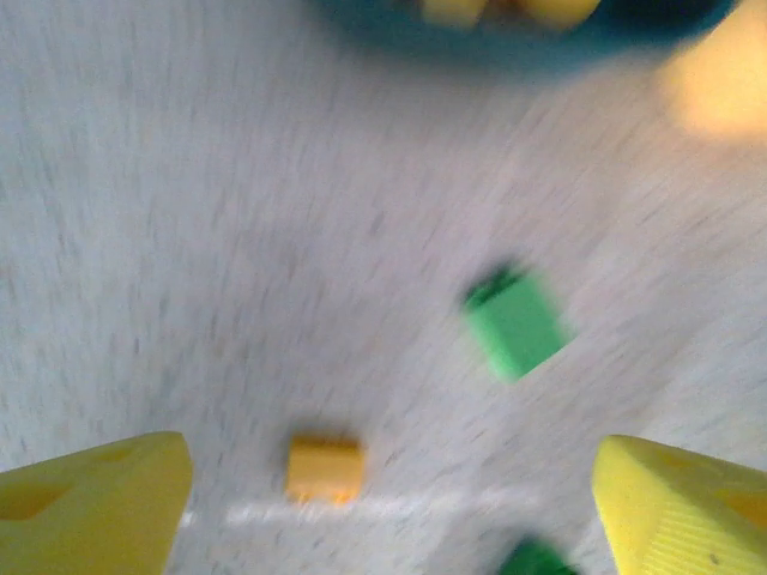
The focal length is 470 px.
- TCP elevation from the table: 4.4 inches
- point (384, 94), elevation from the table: 0.0 inches
